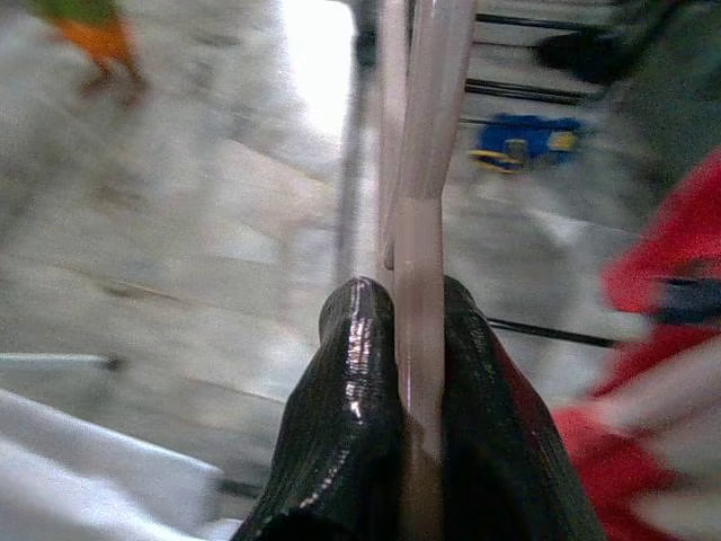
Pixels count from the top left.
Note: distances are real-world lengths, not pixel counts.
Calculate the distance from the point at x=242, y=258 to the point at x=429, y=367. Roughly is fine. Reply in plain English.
The 3D distance between the point at x=242, y=258 and the point at x=429, y=367 comes to 87 cm.
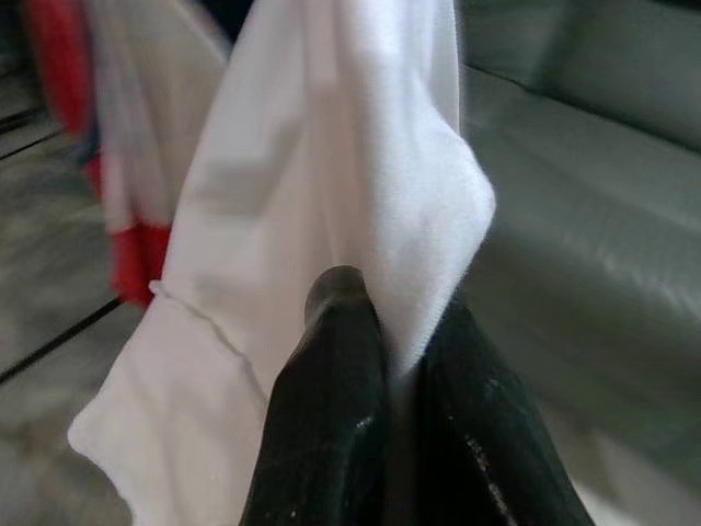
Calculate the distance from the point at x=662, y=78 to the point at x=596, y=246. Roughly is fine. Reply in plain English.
The 3D distance between the point at x=662, y=78 and the point at x=596, y=246 comes to 48 cm.
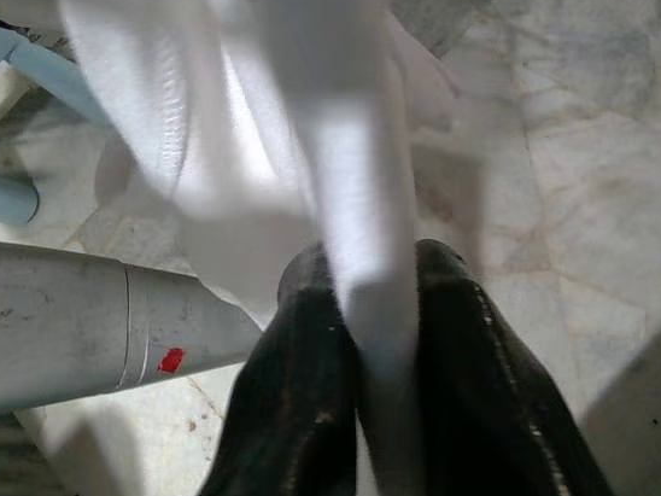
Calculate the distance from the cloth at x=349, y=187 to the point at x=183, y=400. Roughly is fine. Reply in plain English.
The 3D distance between the cloth at x=349, y=187 and the point at x=183, y=400 comes to 87 cm.
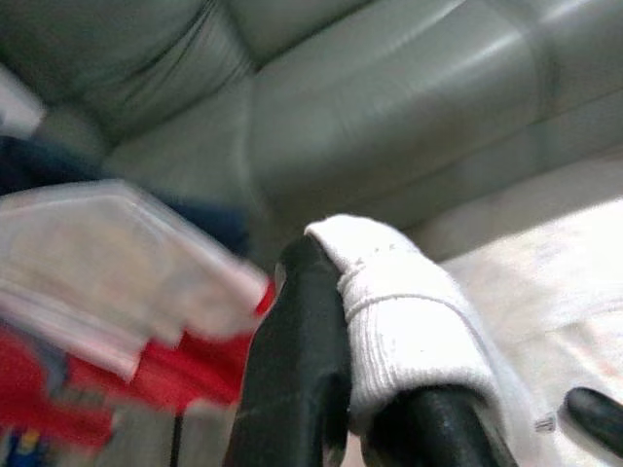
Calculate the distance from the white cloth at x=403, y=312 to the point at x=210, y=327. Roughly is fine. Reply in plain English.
The 3D distance between the white cloth at x=403, y=312 and the point at x=210, y=327 comes to 44 cm.
